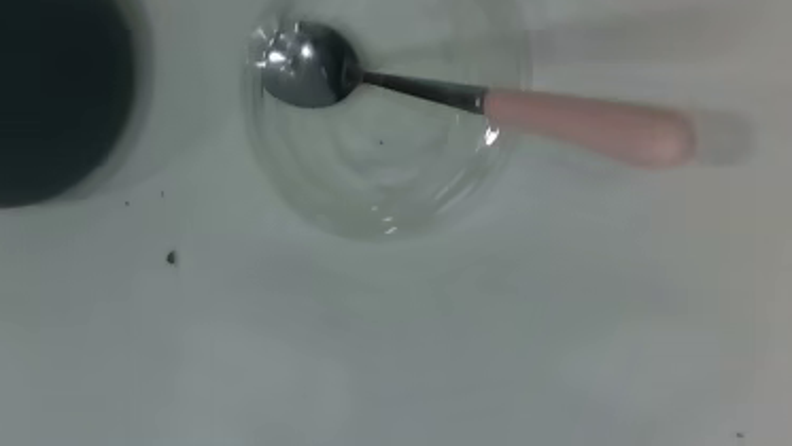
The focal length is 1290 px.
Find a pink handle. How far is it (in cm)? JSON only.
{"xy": [648, 139], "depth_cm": 32.0}
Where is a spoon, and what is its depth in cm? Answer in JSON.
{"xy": [313, 66], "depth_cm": 39.9}
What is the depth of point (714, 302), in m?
0.34
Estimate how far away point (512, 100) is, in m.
0.35
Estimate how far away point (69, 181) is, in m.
0.43
